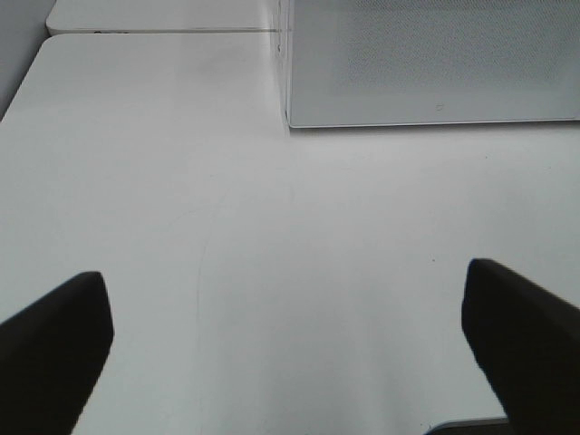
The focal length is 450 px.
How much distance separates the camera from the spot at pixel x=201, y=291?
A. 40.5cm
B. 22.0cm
A

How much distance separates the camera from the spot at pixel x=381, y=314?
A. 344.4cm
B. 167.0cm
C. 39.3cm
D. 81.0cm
C

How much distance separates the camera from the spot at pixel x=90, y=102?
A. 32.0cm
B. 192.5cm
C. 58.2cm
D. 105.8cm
C

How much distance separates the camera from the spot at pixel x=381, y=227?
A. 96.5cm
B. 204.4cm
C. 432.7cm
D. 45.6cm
D

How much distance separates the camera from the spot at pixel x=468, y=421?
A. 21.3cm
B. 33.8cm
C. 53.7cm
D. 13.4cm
B

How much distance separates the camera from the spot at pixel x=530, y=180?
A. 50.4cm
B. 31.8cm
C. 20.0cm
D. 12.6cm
A

